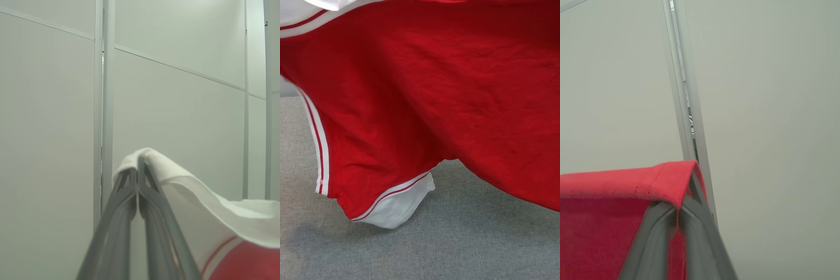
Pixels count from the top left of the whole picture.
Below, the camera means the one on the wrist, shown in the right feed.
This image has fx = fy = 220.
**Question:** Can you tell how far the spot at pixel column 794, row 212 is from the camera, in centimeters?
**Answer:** 58.3cm

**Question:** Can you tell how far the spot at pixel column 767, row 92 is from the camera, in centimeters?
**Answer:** 57.9cm

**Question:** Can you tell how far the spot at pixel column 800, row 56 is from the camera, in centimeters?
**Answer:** 54.5cm

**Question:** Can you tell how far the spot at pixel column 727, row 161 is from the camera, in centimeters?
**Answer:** 63.6cm

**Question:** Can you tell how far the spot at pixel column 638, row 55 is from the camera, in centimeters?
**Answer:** 64.5cm

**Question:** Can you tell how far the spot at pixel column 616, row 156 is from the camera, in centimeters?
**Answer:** 71.5cm

